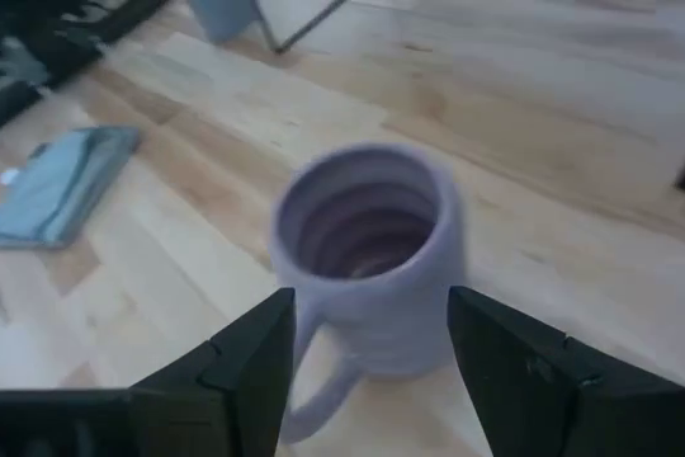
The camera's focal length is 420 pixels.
### If this photo were printed across a two-page spread, which page would the grey-blue cloth at pixel (67, 175) be on, left or right?
left

### Suppose another picture is butted against this photo's right edge. Is the grey-blue cloth at pixel (67, 175) nearer that shared border than the opposite edge?
no

